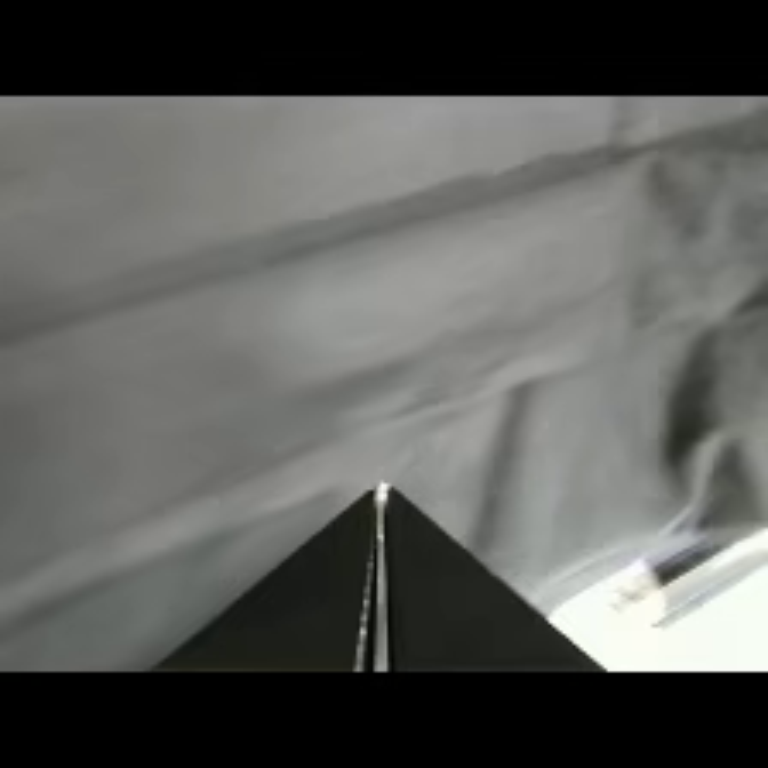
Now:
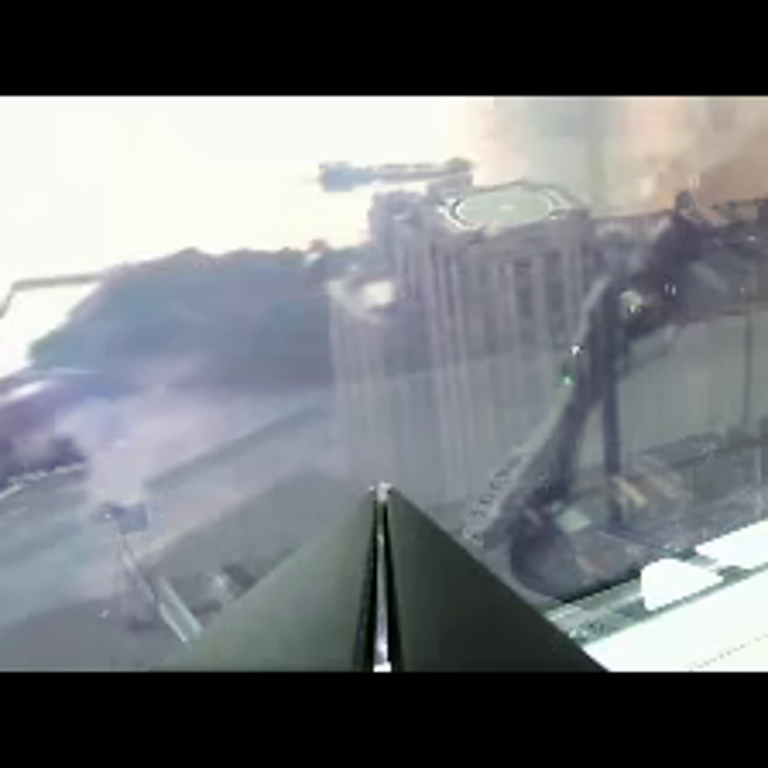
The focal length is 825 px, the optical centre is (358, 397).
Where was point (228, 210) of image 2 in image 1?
out of view
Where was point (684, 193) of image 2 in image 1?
out of view
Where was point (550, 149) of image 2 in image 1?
out of view
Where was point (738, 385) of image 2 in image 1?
out of view
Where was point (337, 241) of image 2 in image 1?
out of view
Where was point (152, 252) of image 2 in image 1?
out of view
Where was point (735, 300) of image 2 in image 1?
out of view
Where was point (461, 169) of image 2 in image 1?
out of view
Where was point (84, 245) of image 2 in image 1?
out of view
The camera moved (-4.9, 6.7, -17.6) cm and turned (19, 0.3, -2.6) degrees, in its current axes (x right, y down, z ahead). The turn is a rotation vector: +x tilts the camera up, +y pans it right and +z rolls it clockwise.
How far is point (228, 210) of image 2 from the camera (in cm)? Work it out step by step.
Match in image 1: out of view, so can't triangulate
Depth by eye ≈ 28.0 cm
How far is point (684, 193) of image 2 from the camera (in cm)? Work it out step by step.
Match in image 1: out of view, so can't triangulate
Depth by eye ≈ 38.1 cm
